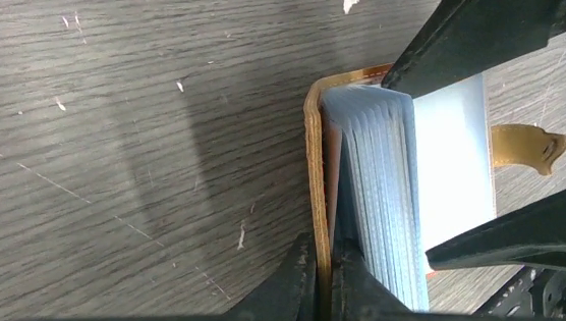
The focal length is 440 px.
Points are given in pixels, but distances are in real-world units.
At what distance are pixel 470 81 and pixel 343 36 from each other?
5.9 cm

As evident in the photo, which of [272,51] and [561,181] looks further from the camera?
[561,181]

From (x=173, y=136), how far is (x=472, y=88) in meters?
0.13

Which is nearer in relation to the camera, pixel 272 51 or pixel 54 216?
pixel 54 216

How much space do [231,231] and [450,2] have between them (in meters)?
0.11

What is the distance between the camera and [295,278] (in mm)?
102

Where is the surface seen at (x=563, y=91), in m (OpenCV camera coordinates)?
(0.209, -0.052, 0.312)

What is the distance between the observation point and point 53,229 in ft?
0.42

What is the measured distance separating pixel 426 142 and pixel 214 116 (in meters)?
0.09

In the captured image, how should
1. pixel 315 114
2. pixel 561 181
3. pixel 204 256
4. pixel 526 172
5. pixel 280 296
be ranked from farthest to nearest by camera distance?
pixel 561 181
pixel 526 172
pixel 204 256
pixel 315 114
pixel 280 296

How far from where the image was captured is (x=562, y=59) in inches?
12.04

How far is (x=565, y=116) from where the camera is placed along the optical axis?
318mm

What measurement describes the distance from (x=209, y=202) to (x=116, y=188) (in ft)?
0.10

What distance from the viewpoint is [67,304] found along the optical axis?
130mm

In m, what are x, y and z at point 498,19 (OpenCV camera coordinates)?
(0.072, -0.047, 0.143)

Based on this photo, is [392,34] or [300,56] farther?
[392,34]

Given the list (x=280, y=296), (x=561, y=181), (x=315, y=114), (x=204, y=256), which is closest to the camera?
(x=280, y=296)

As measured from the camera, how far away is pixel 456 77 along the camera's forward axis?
16.7 centimetres

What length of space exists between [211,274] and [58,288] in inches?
1.86

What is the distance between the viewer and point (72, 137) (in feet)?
0.42

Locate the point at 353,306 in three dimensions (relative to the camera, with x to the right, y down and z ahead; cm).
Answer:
(1.4, 2.8, 8.3)

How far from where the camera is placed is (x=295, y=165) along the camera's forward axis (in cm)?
17.4

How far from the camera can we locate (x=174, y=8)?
0.471 feet
